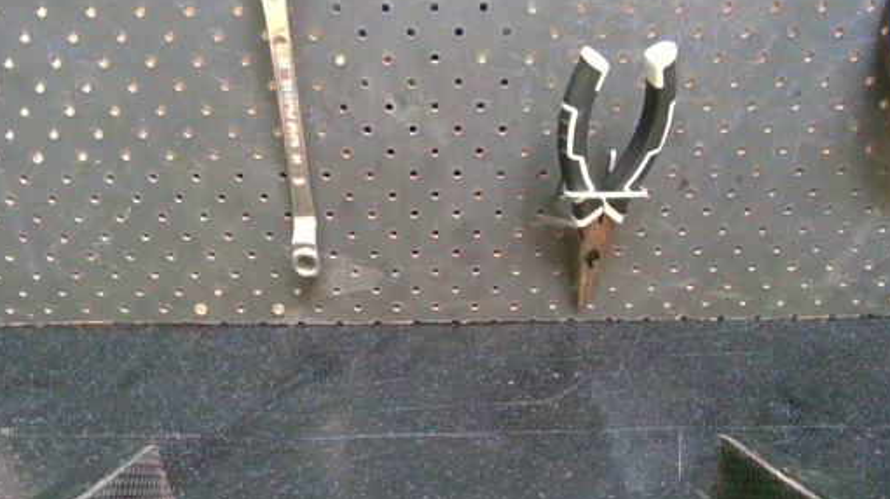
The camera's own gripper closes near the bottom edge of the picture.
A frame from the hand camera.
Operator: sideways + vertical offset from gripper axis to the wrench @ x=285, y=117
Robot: 3.7 inches left, then 0.3 inches up
